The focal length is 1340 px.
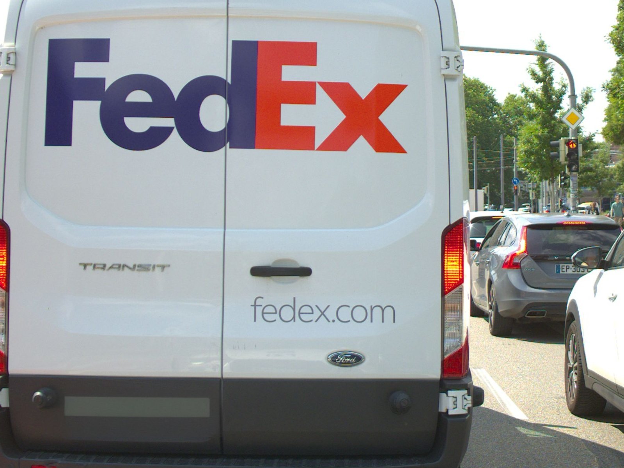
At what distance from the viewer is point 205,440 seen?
16.9 feet

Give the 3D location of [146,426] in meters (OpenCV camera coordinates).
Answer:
(-0.63, 0.73, 5.13)

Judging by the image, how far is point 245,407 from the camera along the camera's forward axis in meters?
5.11

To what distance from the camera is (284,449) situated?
510 centimetres

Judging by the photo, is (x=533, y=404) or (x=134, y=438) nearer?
(x=134, y=438)

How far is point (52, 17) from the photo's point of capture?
208 inches

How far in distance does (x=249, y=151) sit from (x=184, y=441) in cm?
113

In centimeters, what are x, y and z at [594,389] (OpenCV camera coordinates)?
(202, 110, 952)

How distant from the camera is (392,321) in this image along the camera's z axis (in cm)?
518

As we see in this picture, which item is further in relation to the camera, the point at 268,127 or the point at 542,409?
the point at 542,409

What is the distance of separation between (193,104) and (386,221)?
0.88m

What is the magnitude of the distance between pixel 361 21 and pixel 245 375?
1.45m

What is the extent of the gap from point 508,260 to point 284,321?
34.5 feet

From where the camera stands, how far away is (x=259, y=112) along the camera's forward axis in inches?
204

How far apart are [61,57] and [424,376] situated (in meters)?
1.89

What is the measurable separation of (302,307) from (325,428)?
472 mm

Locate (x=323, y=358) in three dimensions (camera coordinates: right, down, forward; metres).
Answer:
(0.04, 0.47, 5.10)

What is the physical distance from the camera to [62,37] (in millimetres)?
5274

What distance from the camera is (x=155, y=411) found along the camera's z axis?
5.16m

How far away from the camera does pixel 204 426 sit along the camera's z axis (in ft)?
16.7
